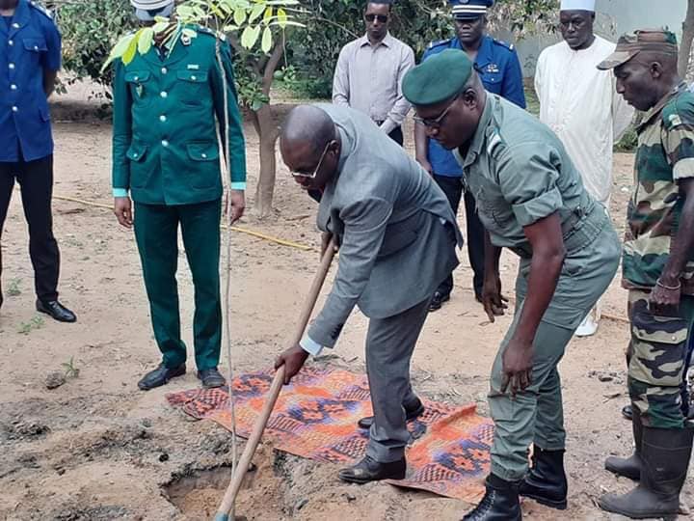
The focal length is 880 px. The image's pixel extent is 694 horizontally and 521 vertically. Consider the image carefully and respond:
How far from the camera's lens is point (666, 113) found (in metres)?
3.21

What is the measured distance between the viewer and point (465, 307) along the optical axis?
6.05 meters

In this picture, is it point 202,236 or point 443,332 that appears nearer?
point 202,236

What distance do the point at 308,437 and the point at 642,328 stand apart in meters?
1.64

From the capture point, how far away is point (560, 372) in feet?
16.6

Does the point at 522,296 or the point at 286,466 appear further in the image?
the point at 286,466

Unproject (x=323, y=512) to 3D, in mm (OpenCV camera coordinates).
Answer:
(-96, 1020, 3557)

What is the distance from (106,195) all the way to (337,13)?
10.8 feet

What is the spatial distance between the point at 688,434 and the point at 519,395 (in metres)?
0.82

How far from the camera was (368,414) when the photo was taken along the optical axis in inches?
174

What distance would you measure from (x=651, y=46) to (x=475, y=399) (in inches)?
85.0

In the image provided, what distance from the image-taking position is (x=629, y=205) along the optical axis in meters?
3.59

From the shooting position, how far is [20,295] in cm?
611

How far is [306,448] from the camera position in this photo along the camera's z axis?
4.07 m

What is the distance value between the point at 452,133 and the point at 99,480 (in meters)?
2.18

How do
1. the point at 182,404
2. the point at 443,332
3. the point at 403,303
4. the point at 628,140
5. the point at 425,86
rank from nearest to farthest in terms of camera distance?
the point at 425,86 < the point at 403,303 < the point at 182,404 < the point at 443,332 < the point at 628,140

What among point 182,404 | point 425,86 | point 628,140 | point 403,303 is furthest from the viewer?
point 628,140

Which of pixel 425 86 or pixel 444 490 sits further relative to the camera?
pixel 444 490

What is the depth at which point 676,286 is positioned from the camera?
3232 millimetres

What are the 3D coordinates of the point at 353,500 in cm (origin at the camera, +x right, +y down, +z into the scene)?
(3, 98, 361)

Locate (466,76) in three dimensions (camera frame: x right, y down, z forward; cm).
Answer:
(39, -60, 286)

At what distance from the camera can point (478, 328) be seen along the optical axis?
569 centimetres

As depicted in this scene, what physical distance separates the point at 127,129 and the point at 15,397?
4.98 feet
